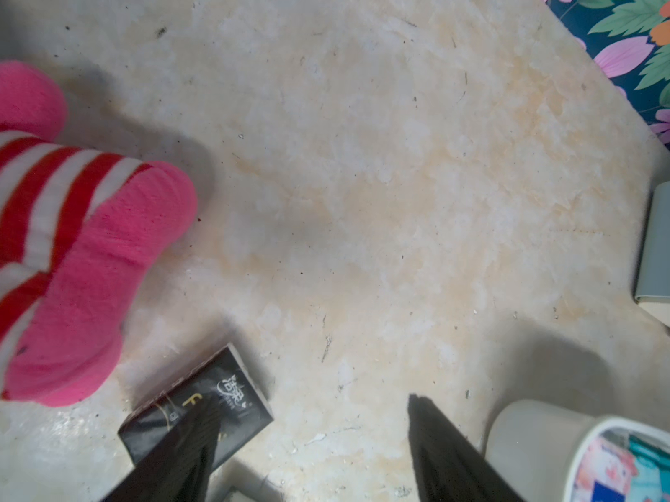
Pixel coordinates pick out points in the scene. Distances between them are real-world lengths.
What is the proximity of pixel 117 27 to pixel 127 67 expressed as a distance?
0.022 m

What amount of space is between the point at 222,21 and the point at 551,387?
1.270 ft

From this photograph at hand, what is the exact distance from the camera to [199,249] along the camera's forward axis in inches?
6.51

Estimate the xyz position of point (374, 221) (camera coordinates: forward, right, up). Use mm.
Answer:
(212, 28, 21)

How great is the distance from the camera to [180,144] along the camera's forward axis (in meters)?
0.165

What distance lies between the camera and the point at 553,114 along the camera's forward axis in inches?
11.74

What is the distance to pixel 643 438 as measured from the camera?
209mm

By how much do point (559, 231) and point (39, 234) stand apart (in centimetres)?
37.6

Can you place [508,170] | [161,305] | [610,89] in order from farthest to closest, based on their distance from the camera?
1. [610,89]
2. [508,170]
3. [161,305]

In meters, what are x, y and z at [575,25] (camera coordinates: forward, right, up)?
(0.322, 0.260, 0.230)

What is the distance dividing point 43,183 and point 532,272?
337mm

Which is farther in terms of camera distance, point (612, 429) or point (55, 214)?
point (612, 429)

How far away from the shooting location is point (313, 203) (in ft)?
0.638

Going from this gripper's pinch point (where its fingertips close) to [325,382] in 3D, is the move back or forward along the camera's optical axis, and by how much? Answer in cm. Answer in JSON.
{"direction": "forward", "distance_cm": 9.5}

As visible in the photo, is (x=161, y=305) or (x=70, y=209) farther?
(x=161, y=305)

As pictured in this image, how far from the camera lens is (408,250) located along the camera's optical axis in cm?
22.2

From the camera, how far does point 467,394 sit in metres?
0.234

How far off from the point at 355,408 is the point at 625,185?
387mm

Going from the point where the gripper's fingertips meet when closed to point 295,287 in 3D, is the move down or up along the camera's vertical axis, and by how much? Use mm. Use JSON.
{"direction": "up", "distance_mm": 28}

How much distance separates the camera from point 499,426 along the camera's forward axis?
23.2 centimetres

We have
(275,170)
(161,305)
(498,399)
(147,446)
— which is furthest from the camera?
(498,399)

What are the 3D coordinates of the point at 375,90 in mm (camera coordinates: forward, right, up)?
(220, 30, 117)

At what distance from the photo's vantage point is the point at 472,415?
234 millimetres

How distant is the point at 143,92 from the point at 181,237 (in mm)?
84

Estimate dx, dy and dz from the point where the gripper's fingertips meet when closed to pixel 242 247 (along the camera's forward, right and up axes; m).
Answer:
(0.080, -0.054, 0.053)

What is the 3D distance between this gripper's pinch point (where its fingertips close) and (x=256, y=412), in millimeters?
73

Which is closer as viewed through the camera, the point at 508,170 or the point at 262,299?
the point at 262,299
